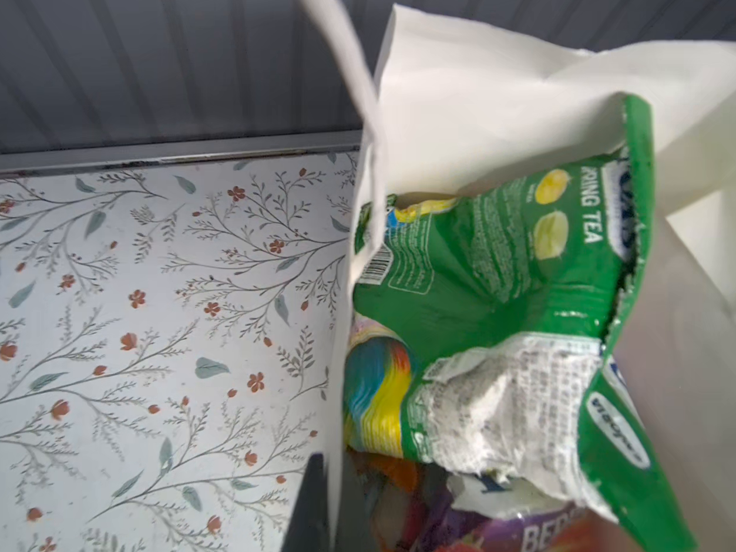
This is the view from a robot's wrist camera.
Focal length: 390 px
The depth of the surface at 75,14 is 30.0 cm.
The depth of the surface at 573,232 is 12.2 cm.
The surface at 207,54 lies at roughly 36.4 cm from the camera.
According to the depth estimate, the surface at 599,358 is 10.9 cm from the camera.
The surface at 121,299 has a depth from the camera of 36.8 cm.
